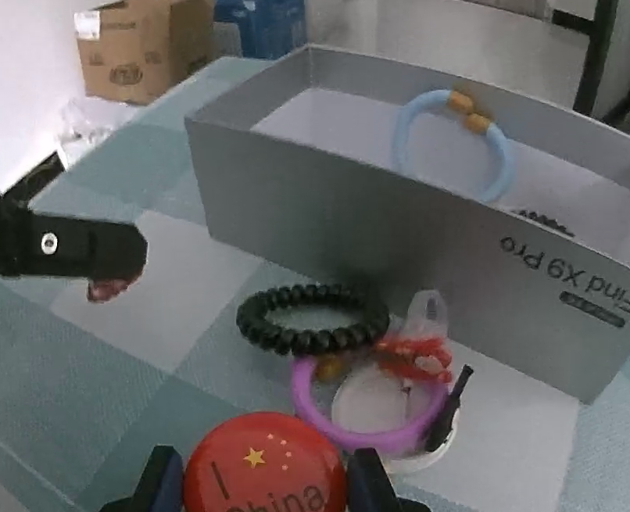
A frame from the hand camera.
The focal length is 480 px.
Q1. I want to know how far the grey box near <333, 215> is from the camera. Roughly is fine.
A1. ~17 centimeters

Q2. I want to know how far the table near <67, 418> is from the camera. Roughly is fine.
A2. ~15 centimeters

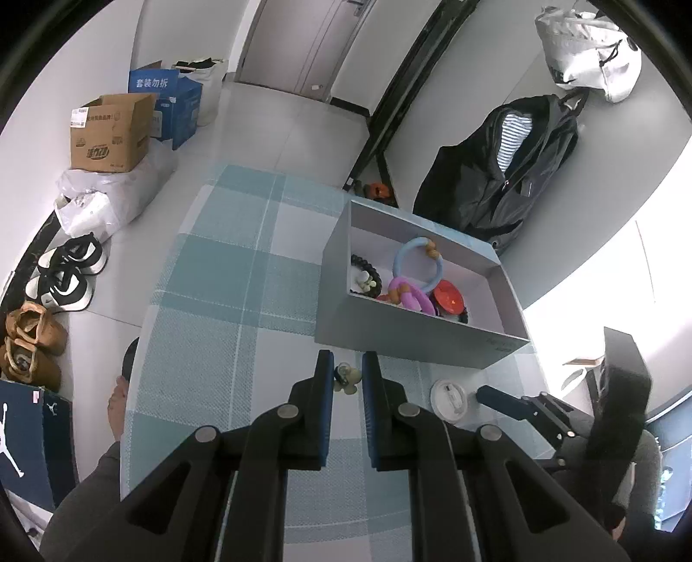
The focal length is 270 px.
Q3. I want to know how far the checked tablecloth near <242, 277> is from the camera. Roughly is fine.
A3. ~19 centimeters

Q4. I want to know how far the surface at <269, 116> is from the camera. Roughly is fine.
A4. ~131 centimeters

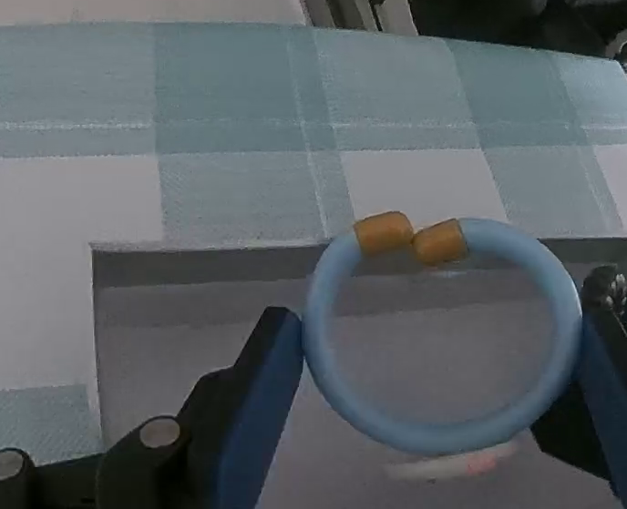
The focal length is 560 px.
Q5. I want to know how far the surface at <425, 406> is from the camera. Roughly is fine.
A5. ~18 centimeters

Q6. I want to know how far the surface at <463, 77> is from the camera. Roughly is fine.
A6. ~25 centimeters

